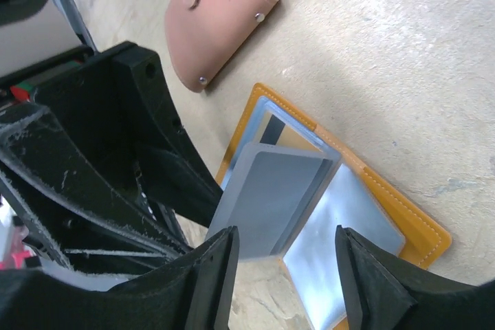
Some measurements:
Going 3.1 inches along the direction the fingers point: short of the pink wallet at pixel <208, 34> still? yes
Tell me whether the jaws would still fall short of the holder at pixel <408, 214> once pushed 1.4 inches along their axis. no
Is the pink wallet at pixel <208, 34> on the gripper's line, within 2 inches? no
Say whether the raised leaf at pixel <277, 193> is less than 0.7 inches from the pincer tips. no
